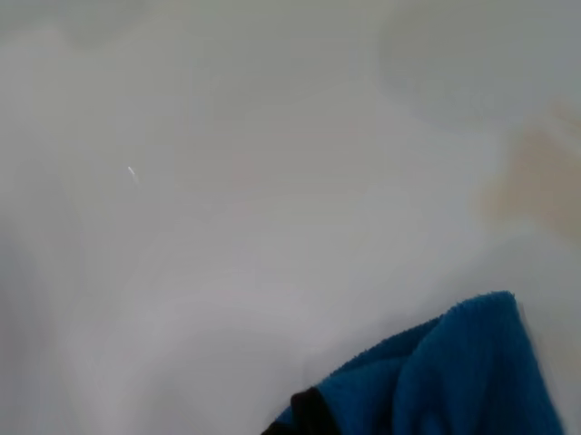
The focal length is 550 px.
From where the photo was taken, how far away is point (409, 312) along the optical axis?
0.197 meters

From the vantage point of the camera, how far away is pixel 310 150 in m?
0.227

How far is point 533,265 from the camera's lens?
0.642 ft

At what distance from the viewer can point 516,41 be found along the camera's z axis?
22.8 cm

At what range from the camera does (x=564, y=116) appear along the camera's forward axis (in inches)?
8.40

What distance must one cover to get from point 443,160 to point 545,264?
53 millimetres

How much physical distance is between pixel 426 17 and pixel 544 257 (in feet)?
0.374

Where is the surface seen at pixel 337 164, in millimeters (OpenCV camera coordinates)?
(16, -22, 223)

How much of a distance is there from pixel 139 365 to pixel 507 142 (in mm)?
164

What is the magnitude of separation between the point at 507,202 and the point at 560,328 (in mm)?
48

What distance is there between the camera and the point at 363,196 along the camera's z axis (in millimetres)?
216

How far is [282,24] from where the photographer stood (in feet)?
0.825

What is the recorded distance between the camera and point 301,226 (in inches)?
8.51

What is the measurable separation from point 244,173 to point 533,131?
115mm

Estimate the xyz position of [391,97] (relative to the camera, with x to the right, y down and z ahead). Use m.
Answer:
(0.039, -0.051, 0.229)

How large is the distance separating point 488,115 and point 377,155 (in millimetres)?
46

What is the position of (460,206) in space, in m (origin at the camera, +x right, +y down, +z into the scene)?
(0.062, -0.005, 0.208)

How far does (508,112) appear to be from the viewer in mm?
218
